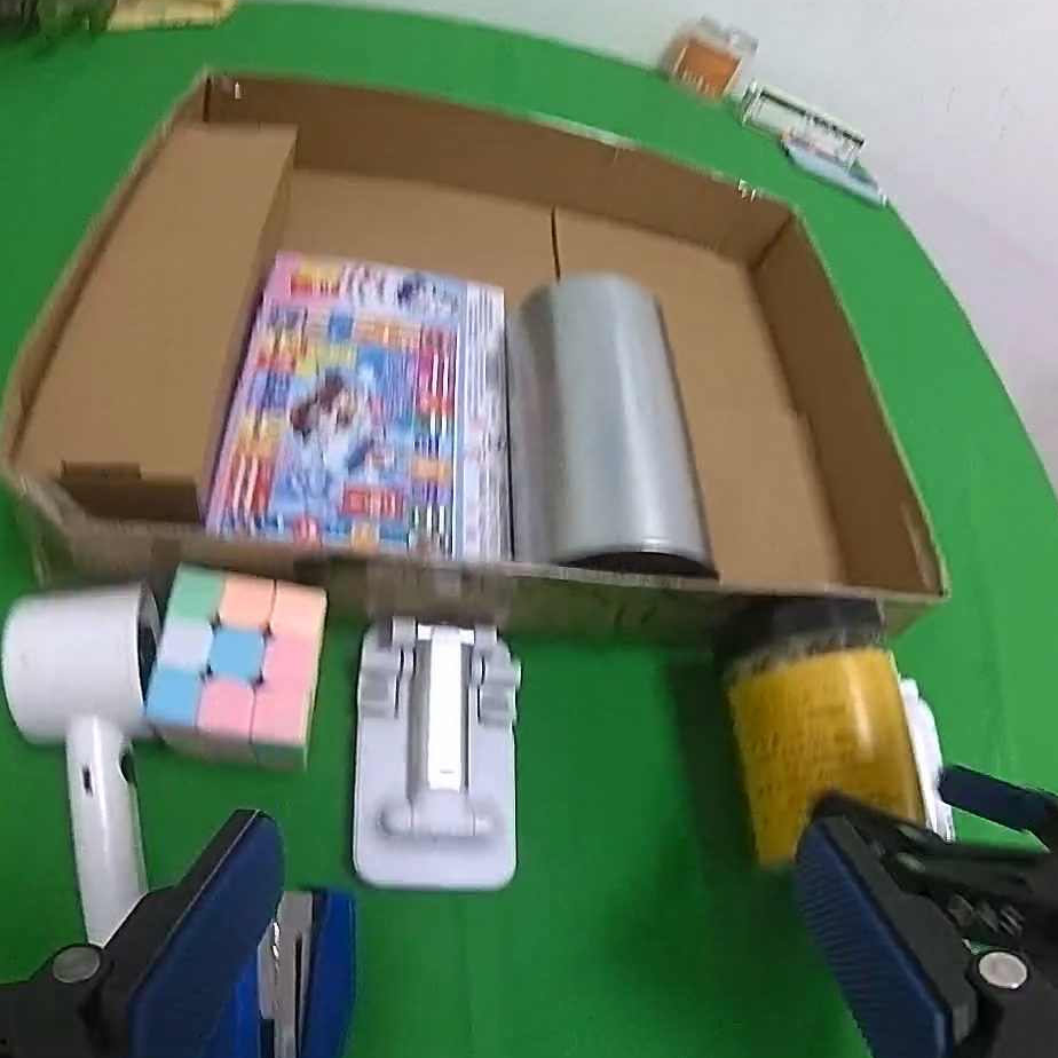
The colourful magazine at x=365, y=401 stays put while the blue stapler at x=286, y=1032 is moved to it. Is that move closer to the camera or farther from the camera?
farther
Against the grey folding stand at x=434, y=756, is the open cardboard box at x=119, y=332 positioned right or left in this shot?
left
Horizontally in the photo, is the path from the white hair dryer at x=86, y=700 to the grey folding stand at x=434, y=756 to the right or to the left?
right
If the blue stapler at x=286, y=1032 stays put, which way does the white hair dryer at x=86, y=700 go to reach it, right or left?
right
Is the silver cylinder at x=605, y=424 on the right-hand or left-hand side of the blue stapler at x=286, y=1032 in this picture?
right
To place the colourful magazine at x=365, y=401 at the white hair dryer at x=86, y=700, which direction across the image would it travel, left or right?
left
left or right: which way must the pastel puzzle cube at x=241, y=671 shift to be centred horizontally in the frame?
right
